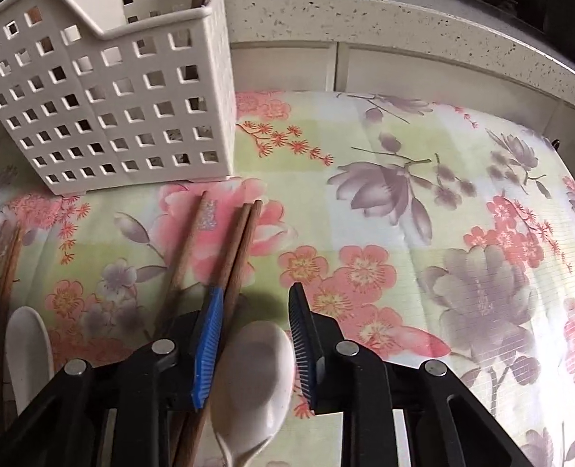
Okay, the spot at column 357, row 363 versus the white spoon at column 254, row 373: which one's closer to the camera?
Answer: The spot at column 357, row 363 sits closer.
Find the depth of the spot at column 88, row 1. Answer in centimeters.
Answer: About 8.7 cm from the camera.
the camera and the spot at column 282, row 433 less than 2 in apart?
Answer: no
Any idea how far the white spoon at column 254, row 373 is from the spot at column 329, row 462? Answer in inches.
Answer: Somewhere around 2.1 in.
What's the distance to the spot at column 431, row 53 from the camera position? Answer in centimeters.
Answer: Somewhere near 17.7 cm.
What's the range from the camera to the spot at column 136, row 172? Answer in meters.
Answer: 0.160 m or so.
